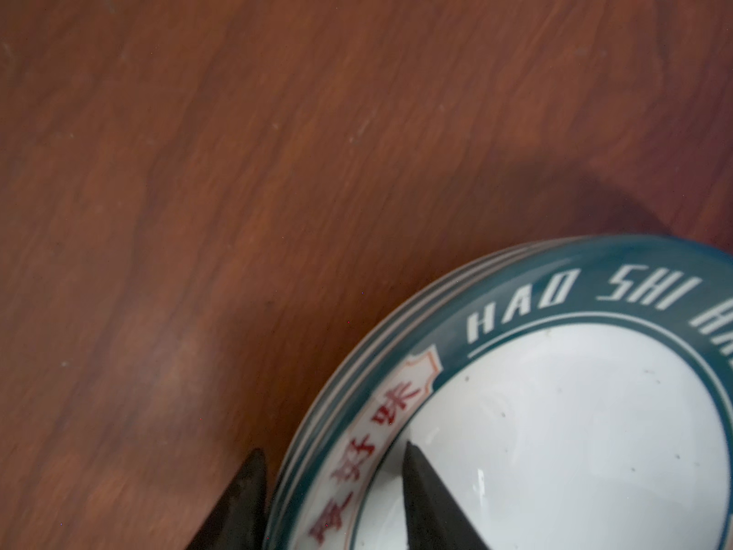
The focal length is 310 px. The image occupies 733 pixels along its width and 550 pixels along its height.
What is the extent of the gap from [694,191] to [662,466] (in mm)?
106

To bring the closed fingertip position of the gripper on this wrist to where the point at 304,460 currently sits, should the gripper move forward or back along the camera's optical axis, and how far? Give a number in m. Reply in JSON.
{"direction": "back", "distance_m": 0.018}

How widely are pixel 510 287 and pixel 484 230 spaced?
0.040m

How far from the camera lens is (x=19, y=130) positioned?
0.076 metres

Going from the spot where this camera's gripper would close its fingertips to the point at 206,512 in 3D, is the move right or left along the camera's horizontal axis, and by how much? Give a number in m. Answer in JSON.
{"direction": "left", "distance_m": 0.045}

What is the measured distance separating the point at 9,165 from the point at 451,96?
13.3 centimetres

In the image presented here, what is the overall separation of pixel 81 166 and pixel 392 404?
106mm

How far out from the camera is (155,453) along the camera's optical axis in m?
0.092

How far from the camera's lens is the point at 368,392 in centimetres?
7.4

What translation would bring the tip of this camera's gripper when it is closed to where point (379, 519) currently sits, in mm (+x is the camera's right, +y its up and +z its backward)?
(14, -18, -4)

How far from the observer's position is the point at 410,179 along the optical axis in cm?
10.9

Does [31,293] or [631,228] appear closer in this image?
[31,293]

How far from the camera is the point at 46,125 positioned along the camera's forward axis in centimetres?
7.8

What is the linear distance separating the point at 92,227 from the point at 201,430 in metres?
0.067

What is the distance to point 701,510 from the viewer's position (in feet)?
0.431

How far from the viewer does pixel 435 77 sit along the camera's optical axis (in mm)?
108

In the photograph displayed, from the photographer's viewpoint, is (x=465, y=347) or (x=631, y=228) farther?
(x=631, y=228)

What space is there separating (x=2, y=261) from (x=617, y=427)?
20.4cm

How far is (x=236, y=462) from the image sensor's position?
0.329 ft

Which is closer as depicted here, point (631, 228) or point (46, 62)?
point (46, 62)

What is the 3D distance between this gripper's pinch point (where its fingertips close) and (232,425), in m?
0.036

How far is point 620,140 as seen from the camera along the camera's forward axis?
0.133 metres

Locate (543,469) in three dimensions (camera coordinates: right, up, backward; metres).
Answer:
(0.063, -0.065, -0.115)

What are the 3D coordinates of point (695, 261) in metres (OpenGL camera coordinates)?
(0.096, 0.003, -0.101)

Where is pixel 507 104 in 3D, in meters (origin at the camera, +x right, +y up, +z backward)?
(0.049, 0.056, -0.117)
